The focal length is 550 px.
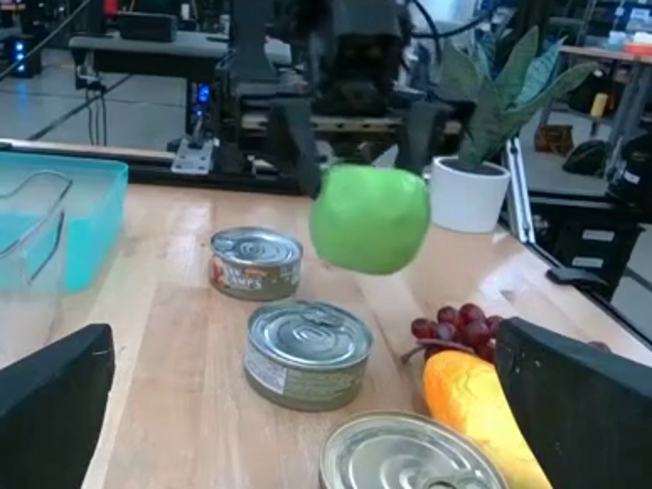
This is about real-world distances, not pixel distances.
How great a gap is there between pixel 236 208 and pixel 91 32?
749mm

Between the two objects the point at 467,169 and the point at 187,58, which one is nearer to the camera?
the point at 467,169

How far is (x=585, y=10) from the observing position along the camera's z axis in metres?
4.162

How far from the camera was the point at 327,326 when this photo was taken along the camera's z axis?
1.293 feet

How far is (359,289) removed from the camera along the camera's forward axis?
1.750 ft

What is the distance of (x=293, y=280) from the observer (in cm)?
49.6

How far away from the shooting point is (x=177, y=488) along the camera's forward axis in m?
0.286

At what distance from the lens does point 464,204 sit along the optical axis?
0.716m

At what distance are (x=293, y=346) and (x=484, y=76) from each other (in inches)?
18.22

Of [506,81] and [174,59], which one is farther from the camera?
[174,59]

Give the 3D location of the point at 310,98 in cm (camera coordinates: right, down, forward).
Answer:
(-1.3, -11.2, 42.1)

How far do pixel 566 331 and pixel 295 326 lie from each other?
0.887 ft

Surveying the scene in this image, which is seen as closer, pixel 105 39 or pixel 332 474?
pixel 332 474

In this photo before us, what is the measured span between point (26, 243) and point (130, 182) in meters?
0.453

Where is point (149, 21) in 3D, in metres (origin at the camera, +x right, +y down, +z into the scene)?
(-0.395, -0.499, 1.173)

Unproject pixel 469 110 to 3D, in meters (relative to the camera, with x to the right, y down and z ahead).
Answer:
(0.108, -0.103, 0.438)

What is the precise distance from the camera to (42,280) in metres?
0.345

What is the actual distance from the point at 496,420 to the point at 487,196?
0.445 metres

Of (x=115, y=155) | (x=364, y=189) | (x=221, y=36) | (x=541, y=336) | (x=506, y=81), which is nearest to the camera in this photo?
(x=541, y=336)

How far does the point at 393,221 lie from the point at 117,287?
0.258m

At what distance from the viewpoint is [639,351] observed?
1.638 ft

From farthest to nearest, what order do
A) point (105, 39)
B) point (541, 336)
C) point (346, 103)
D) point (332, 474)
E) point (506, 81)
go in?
1. point (105, 39)
2. point (506, 81)
3. point (346, 103)
4. point (332, 474)
5. point (541, 336)

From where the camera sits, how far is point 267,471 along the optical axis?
308mm
